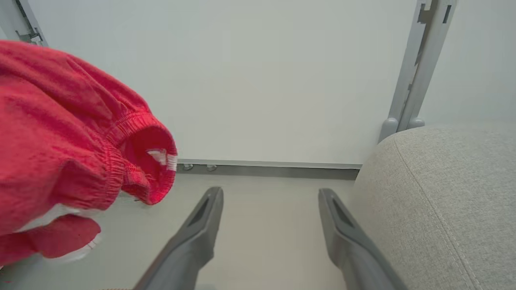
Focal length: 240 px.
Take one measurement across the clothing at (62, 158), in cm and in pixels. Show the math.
Actual span: about 14.6 cm
Edge pixels: (62, 52), (62, 255)
Span in the image = 255 - 52 = 203 px
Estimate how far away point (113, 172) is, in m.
0.18
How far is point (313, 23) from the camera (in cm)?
54.7
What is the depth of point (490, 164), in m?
0.29
